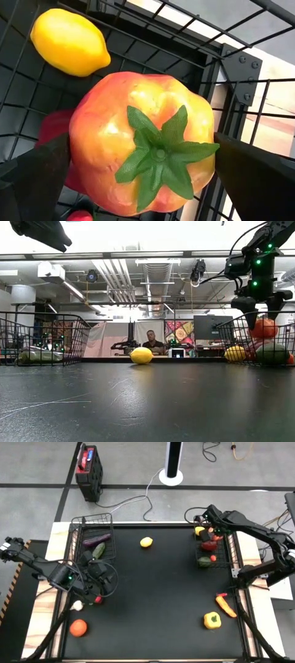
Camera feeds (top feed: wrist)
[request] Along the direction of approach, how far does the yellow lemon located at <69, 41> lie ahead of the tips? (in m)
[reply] 0.08 m
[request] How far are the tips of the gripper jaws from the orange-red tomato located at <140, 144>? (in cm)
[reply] 2 cm
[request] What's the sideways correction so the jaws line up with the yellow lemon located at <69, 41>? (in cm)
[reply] Left by 6 cm
